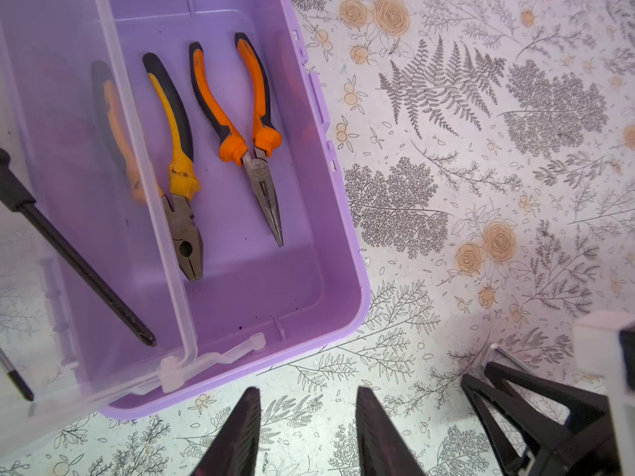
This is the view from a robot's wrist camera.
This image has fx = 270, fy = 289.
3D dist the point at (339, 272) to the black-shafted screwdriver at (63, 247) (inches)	5.9
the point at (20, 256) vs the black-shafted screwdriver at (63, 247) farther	point at (20, 256)
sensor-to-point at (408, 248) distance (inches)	9.9
